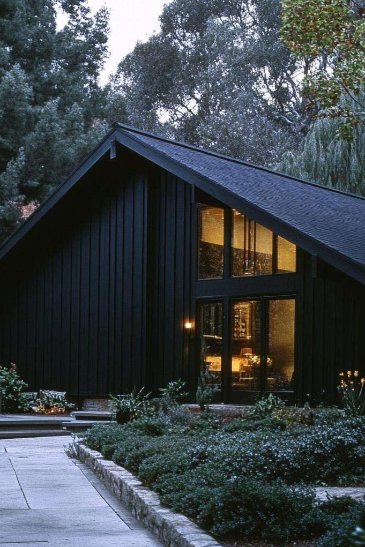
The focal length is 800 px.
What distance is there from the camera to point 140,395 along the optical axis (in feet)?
57.0

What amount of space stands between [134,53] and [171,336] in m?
30.2

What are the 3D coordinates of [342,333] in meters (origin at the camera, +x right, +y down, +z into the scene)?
(2.90, 1.09, 14.49)

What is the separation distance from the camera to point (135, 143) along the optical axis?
1713cm

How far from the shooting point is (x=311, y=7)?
1416 centimetres

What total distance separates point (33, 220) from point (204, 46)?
25.8 meters

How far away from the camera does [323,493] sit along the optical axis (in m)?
7.11

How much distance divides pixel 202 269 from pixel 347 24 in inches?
222

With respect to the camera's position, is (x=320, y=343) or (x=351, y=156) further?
(x=351, y=156)

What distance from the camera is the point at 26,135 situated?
33.9 metres

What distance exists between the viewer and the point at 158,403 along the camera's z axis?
16111 millimetres

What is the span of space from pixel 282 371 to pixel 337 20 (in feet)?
21.4

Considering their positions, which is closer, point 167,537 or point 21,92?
point 167,537

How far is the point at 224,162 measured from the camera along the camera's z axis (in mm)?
18956

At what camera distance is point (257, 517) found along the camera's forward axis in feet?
18.1

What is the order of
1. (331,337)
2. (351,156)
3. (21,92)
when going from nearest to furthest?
(331,337), (351,156), (21,92)

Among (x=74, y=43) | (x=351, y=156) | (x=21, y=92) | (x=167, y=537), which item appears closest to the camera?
(x=167, y=537)

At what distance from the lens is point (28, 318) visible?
20.2 metres

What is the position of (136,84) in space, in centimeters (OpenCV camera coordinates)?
(-247, -1025, 4321)

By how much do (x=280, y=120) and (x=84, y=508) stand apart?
112 ft

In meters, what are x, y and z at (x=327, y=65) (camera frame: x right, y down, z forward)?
(6.38, -9.16, 35.23)

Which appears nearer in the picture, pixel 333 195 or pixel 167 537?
pixel 167 537

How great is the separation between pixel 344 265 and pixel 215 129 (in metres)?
26.1
